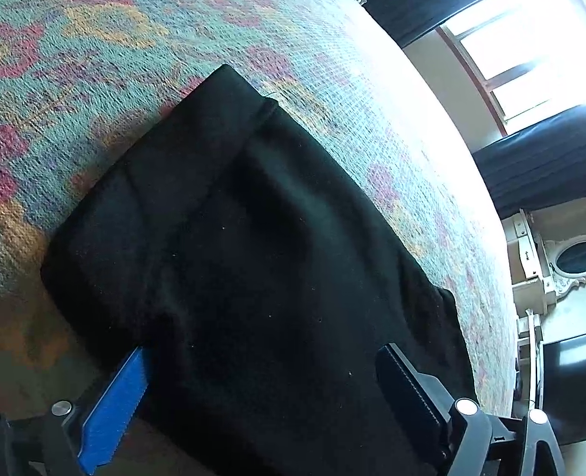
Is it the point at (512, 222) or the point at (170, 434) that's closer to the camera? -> The point at (170, 434)
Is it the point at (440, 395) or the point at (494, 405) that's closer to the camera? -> The point at (440, 395)
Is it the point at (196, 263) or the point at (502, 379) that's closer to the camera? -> The point at (196, 263)
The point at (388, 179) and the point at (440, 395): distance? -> 27.6 centimeters
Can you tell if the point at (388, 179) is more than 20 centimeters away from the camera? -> Yes
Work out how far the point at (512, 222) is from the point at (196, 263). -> 354.0 centimeters
